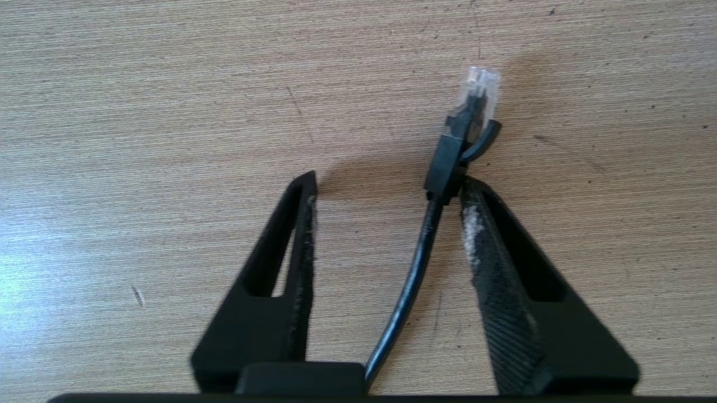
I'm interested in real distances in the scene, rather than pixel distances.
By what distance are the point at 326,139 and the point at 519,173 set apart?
73mm

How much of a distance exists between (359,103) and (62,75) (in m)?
0.109

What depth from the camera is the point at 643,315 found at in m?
0.147

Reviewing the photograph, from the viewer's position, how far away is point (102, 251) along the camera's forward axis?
147 mm

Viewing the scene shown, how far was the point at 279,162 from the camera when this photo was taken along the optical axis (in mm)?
136

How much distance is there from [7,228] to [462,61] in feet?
0.624

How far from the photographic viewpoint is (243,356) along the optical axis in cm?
7.2

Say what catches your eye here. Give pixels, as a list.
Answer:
- ethernet cable (415, 263)
- clear connector (476, 89)

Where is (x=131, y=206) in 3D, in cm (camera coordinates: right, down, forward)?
(-9.0, -0.1, 14.2)

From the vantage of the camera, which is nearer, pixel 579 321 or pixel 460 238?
pixel 579 321

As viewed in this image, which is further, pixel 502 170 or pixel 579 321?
pixel 502 170

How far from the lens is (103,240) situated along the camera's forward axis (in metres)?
0.146

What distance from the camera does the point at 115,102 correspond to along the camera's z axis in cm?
13.2

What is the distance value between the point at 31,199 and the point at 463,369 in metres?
0.191

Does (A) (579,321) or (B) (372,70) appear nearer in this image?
(A) (579,321)

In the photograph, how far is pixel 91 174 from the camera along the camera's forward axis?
13.9 cm

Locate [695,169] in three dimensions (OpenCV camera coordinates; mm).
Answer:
(125, -15, 132)

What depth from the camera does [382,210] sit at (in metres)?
0.139
